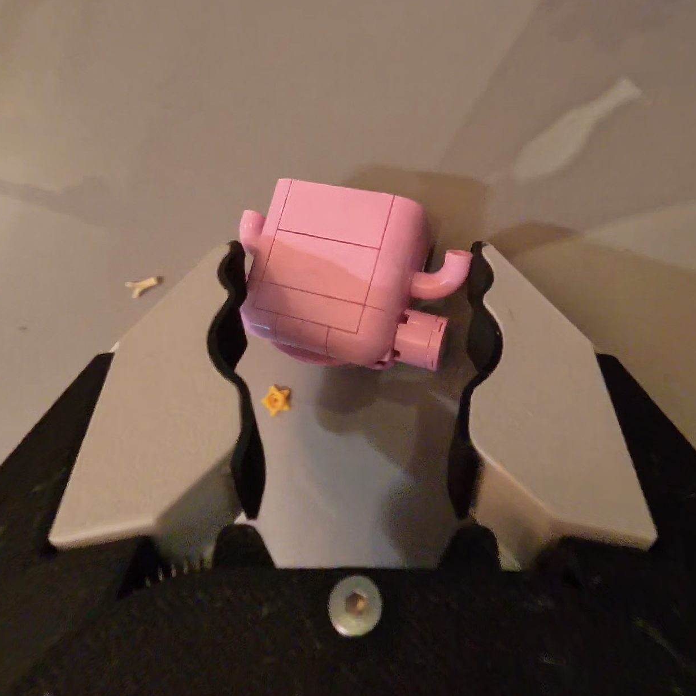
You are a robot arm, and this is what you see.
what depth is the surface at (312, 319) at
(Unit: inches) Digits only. 5.0
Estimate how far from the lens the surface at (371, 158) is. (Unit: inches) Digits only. 6.4
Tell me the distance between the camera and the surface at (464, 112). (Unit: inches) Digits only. 6.2
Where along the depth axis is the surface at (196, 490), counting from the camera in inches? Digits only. 2.7
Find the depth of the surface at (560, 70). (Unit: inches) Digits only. 5.9
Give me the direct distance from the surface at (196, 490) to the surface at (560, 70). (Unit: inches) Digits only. 6.9
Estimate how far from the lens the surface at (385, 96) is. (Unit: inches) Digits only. 6.4
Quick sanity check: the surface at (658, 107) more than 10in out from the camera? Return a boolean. false
